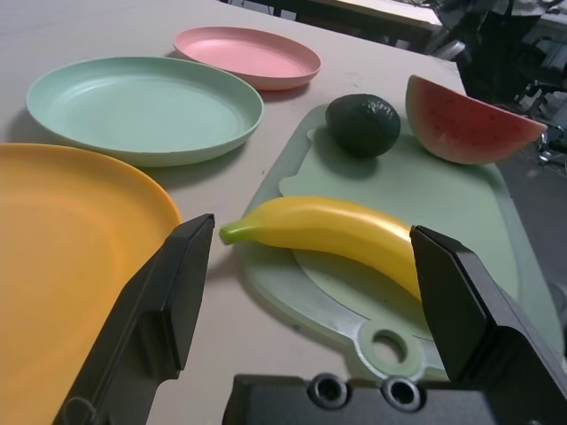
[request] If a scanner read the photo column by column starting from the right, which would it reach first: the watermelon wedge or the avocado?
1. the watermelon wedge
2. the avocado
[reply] 1
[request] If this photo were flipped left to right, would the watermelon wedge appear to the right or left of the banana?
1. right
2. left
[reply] 2
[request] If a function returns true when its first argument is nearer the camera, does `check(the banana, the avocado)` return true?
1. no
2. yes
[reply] 2
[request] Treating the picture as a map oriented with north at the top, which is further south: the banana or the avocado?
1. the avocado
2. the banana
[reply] 2
